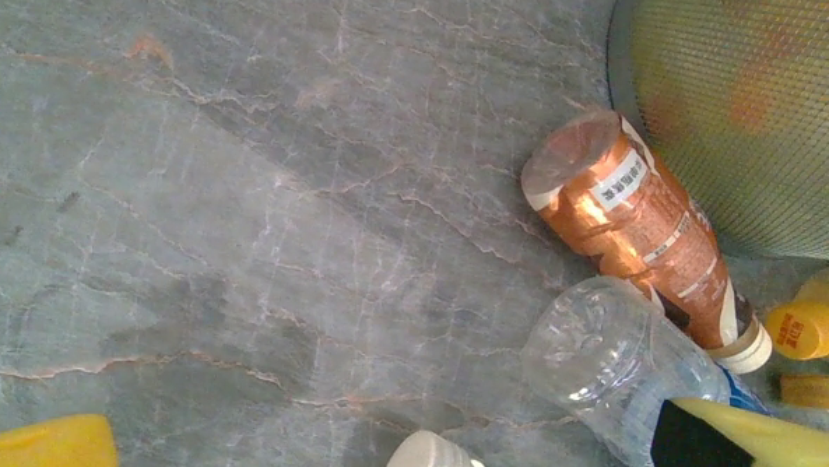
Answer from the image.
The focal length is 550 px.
Operator: Camera distance of the orange bottle @ column 633, row 217?
A. 23 centimeters
B. 43 centimeters
Robot: A
Operator: sideways move needed to align with the orange bottle @ column 633, row 217?
A. left 11 centimeters
B. right 11 centimeters
Robot: B
